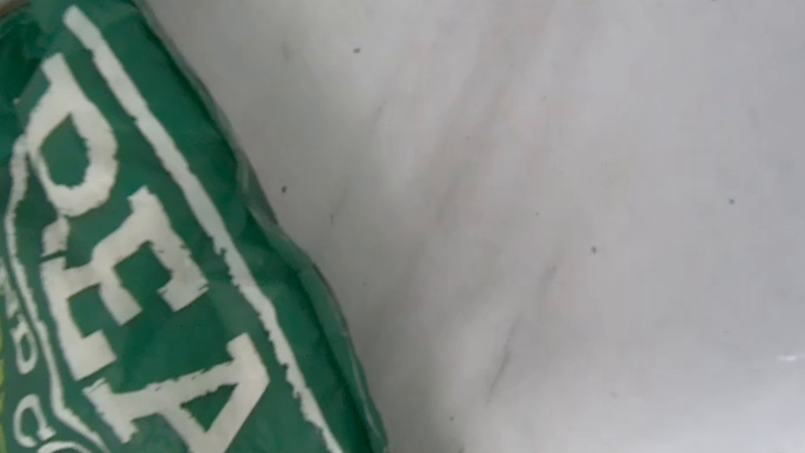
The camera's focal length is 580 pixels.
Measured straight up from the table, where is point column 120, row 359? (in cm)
3cm.

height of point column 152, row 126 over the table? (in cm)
2cm.

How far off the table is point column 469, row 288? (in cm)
0cm.

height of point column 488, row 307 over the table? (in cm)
0cm.

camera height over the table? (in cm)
12cm.

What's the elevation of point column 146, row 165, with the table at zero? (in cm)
2cm.

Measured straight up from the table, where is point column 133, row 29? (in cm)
2cm.

